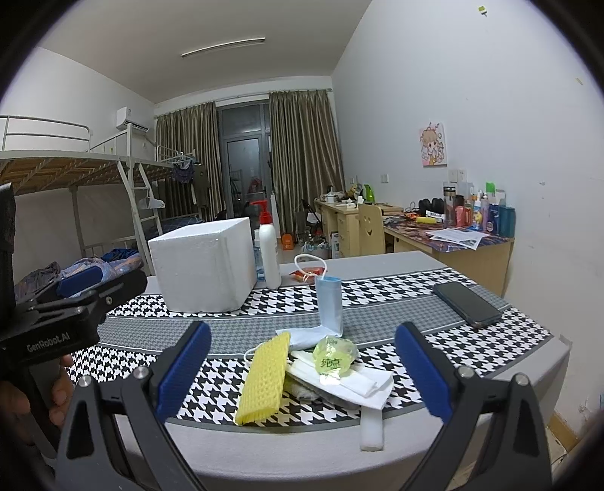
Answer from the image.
Question: The surface at column 121, row 192 from the houndstooth-clothed counter at pixel column 396, row 294, distance? I need it in meters. Answer in JSON.
Answer: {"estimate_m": 3.65}

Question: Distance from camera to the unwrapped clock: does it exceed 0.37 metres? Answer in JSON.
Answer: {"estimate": null}

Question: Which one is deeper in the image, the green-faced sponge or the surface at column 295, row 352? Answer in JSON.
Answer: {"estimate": null}

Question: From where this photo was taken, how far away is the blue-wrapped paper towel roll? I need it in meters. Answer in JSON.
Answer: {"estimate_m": null}

Question: Find a green wrapped packet. Give the pixel, then the depth in meters. Answer in JSON.
Answer: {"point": [334, 354], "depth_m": 0.23}

Question: For my depth test, please say which of the surface at column 278, row 110 and the surface at column 253, row 64 is the farther object. Answer in JSON.
Answer: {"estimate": "surface at column 278, row 110"}

